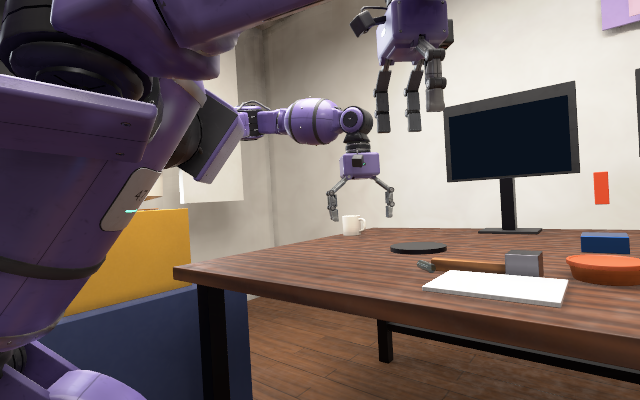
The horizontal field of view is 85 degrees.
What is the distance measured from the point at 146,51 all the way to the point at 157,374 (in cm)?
122.5

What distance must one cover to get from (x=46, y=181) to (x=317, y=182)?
112.93 inches

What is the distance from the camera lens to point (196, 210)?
2945mm

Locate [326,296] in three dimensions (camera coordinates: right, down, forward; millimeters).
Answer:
(13, 197, 715)

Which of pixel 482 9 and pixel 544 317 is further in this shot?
pixel 482 9

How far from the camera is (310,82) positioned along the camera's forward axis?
3.24 metres

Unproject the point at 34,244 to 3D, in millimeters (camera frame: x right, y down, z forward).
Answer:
(-319, 50, 391)

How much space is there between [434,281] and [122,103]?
62.3cm

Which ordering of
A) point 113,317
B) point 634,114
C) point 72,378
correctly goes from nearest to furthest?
point 72,378 < point 113,317 < point 634,114

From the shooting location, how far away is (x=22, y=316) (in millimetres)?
417

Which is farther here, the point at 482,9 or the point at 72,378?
the point at 482,9

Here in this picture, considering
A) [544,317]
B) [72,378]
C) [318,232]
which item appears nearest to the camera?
[544,317]

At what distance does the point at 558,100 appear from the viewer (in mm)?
1349

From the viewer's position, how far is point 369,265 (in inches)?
37.23

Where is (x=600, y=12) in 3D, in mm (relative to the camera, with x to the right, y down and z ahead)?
(1546, -1033, 1926)

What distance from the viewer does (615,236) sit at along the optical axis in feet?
2.69

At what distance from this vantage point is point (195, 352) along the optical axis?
1.29 m

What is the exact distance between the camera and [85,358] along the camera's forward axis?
1.02m

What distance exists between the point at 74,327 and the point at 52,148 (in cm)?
93.7

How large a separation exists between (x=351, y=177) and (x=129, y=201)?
1.667 ft

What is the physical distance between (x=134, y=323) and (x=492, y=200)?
7.003 feet

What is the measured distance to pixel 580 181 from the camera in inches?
79.14

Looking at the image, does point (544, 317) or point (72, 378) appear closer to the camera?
point (544, 317)
